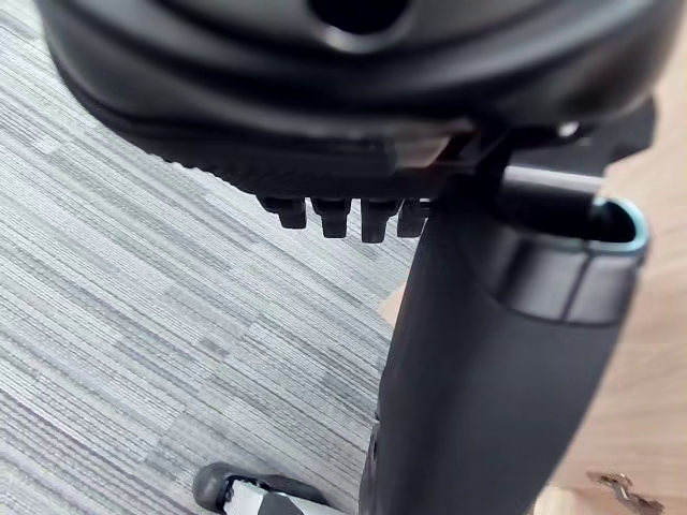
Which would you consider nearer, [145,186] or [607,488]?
[607,488]

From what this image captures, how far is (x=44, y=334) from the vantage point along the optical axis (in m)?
0.463

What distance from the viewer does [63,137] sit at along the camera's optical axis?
595 millimetres

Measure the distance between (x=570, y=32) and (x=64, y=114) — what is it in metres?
0.878

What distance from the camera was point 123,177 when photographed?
1.975 ft

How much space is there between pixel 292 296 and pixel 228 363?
161mm

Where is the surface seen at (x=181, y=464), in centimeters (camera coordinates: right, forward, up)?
(-25.0, 45.4, -27.1)

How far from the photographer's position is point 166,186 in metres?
0.623

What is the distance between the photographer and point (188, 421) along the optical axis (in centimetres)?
47.7

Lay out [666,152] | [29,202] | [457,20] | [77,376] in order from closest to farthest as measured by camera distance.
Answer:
1. [457,20]
2. [666,152]
3. [77,376]
4. [29,202]

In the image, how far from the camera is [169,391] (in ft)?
1.592

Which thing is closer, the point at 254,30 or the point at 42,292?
the point at 254,30

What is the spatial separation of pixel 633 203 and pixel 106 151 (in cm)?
80.6

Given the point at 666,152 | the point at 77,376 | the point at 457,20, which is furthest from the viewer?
the point at 77,376

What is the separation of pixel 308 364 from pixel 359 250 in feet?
0.892

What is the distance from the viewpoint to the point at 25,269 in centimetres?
48.8

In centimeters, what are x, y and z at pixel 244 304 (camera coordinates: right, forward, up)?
(-20.4, 57.6, -5.5)

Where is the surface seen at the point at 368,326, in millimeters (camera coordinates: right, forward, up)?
(23, 637, -106)

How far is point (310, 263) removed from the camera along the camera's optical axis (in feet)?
2.154

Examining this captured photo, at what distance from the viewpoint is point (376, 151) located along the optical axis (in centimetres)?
5.2

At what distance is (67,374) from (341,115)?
603 millimetres

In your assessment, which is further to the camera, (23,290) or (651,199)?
(23,290)

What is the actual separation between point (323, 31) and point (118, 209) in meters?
0.688
